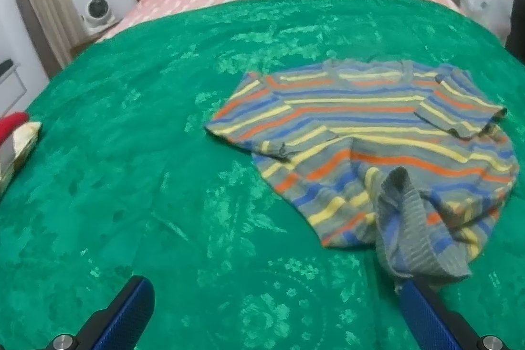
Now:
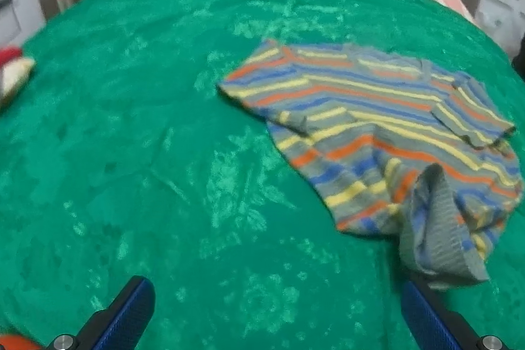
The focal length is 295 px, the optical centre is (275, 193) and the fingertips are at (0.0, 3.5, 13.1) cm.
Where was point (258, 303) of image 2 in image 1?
[253, 322]
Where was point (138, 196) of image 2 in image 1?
[143, 238]
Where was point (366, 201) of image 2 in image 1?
[347, 215]
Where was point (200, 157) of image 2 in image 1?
[194, 196]
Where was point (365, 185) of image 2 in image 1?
[345, 199]
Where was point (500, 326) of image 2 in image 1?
[505, 319]
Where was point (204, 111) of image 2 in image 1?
[196, 153]
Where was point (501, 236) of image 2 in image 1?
[496, 225]
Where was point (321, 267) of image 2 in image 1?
[309, 282]
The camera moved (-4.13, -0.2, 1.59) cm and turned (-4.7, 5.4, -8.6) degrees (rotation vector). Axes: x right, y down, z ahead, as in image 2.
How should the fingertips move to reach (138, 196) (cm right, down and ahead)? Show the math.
Same point in image 1: (143, 238)
Lens distortion: noticeable, but triangulation still works here
Corrected for the turn = (143, 238) rotated by (4.7, -5.4, 8.6) degrees = (105, 192)
Disparity in x = 105 - 138 = -33 px
Pixels from centre = 105 - 275 = -170 px
Depth = (focal length * move right - pixels from centre * move ahead) / disparity = (295 * (-4.13) - (-170) * 1.59) / (-33) = (-1218.35 - (-270.3)) / (-33) = -948.05 / (-33) = 28.7 cm
Right of the camera ~ -14.3 cm
Down from the camera ~ 0.4 cm
Offset = (right, down, depth) - fingertips = (-14.3, 0.4, 28.7) - (0.0, 3.5, 13.1) = (-14.3, -3.1, 15.6) cm
If I closed now, would that point be between the fingertips? no
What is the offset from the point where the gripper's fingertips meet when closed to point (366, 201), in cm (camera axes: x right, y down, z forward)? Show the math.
Same point in image 1: (347, 215)
Lens distortion: small
Corrected for the turn = (347, 215) rotated by (4.7, -5.4, 8.6) degrees = (316, 199)
Disparity in x = 316 - 366 = -50 px
Pixels from centre = 316 - 275 = 41 px
Depth = (focal length * move right - pixels from centre * move ahead) / disparity = (295 * (-4.13) - 41 * 1.59) / (-50) = (-1218.35 - 65.19) / (-50) = -1283.54 / (-50) = 25.7 cm
Right of the camera ~ 8.3 cm
Down from the camera ~ 0.8 cm
Offset = (right, down, depth) - fingertips = (8.3, 0.8, 25.7) - (0.0, 3.5, 13.1) = (8.3, -2.7, 12.6) cm
If I closed now, would that point be between the fingertips? no
